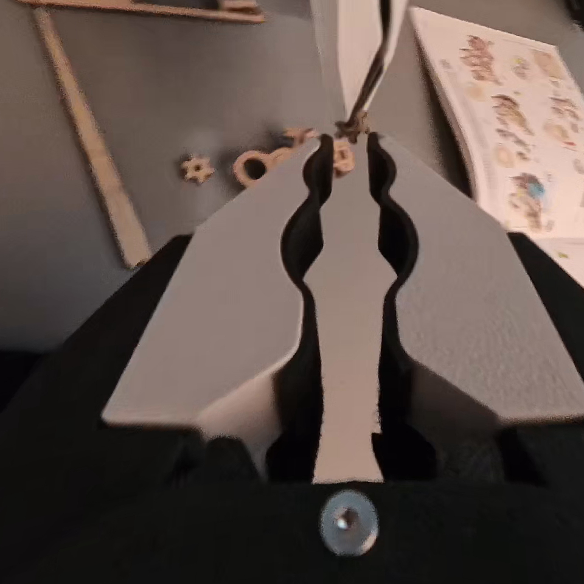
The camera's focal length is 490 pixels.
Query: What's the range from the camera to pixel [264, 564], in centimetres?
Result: 6cm
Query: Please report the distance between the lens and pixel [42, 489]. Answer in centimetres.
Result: 7cm
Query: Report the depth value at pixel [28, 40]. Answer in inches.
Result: 7in
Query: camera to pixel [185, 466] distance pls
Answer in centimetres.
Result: 7cm
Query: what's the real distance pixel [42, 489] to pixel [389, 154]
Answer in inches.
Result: 3in
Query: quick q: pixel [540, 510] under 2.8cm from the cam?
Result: no
